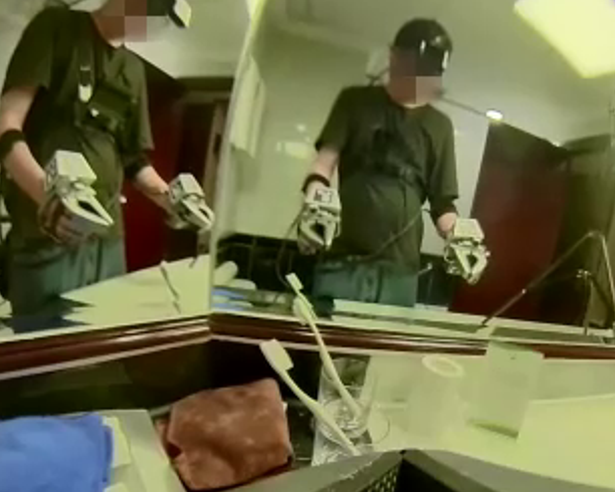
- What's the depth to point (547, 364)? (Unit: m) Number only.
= 0.417
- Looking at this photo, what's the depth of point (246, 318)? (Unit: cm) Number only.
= 42.5
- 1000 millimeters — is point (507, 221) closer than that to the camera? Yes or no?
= no
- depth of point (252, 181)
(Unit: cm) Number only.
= 181.9
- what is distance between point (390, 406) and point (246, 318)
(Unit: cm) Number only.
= 26.3
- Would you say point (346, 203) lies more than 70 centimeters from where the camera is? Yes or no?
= yes
